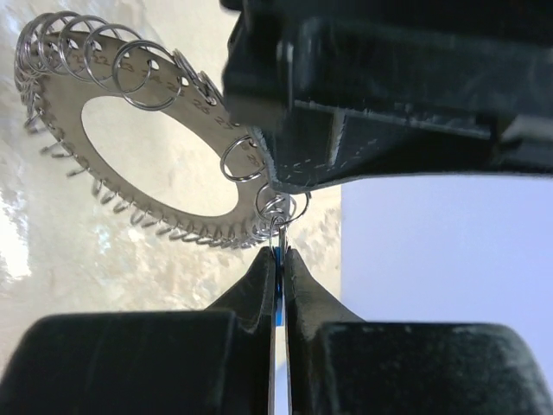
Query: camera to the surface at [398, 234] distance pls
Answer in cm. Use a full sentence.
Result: The surface at [398, 234] sits 67.0 centimetres from the camera.
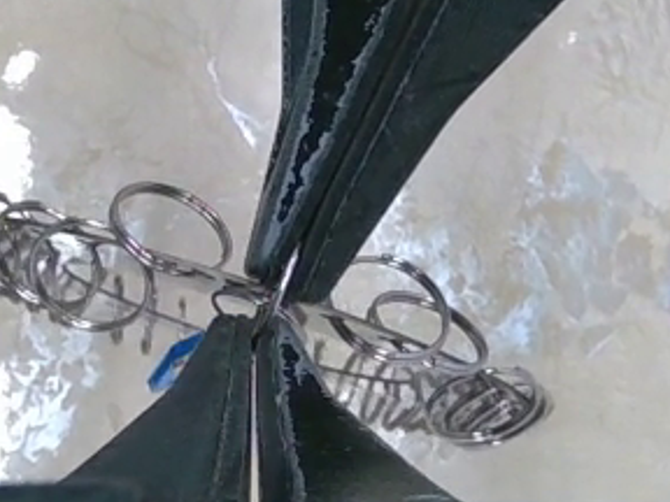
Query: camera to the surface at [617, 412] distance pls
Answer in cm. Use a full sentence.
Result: The surface at [617, 412] sits 40.5 centimetres from the camera.
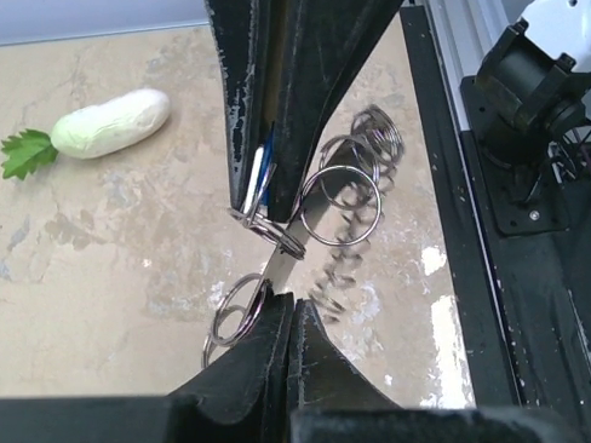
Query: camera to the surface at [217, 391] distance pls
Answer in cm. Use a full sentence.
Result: The surface at [217, 391] sits 7.8 centimetres from the camera.
